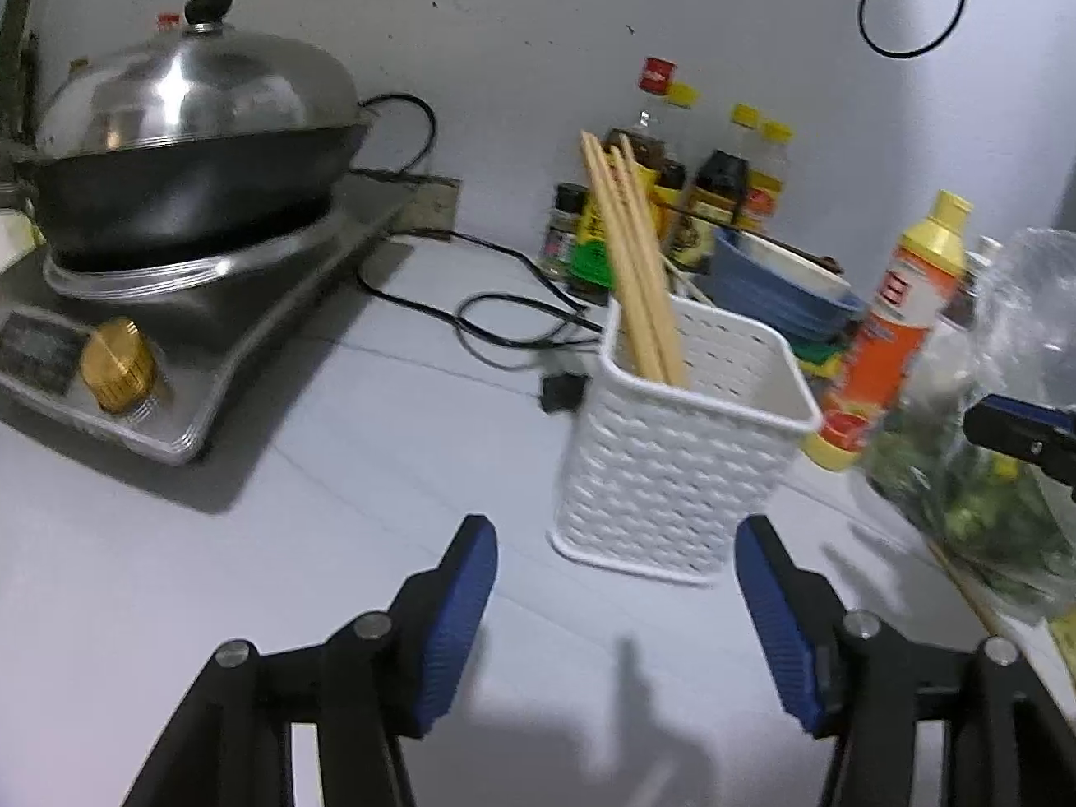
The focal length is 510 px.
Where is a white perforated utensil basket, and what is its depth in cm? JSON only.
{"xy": [662, 474], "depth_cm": 21.5}
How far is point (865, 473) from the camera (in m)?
0.39
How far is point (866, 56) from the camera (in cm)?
48.4
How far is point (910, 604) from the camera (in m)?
0.28
